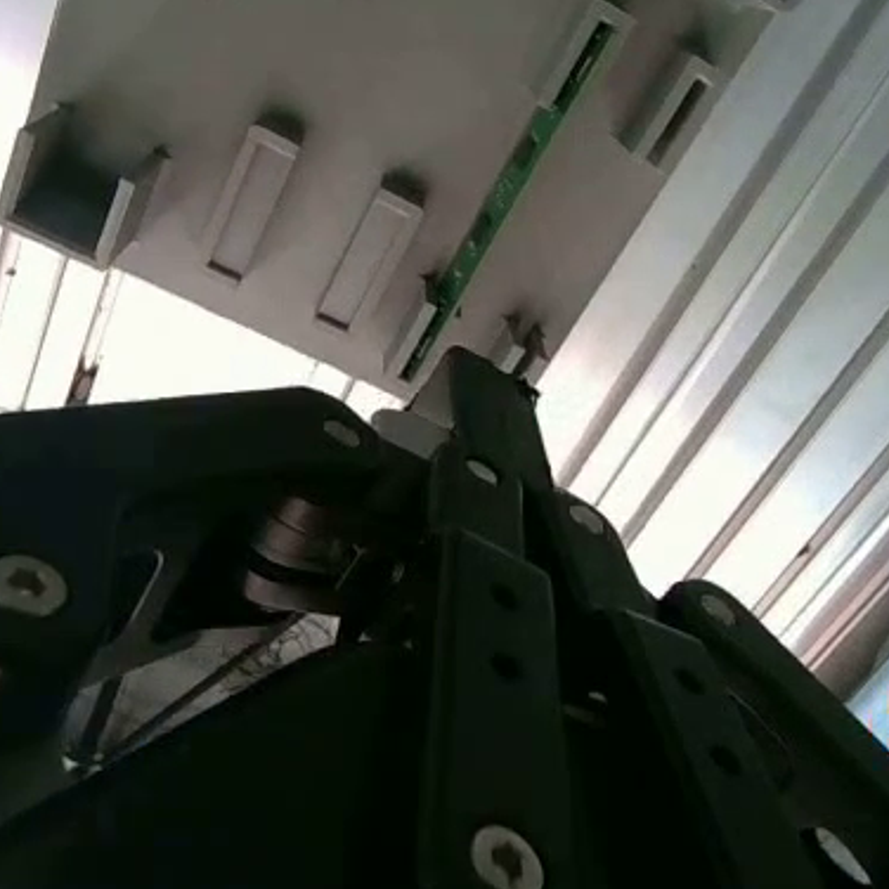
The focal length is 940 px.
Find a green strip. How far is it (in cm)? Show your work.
Pixel: (547, 119)
Opposite edges: (400, 373), (604, 24)
Size in the image = √((604 − 400)² + (373 − 24)²) = 404 px
Actual size ≈ 13.4 cm
Distance = focal length × actual size ÷ size in the image = 940 × 13.4 ÷ 404 = 31.2 cm
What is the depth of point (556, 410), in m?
0.38
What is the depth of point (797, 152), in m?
0.33
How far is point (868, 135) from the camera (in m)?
0.33
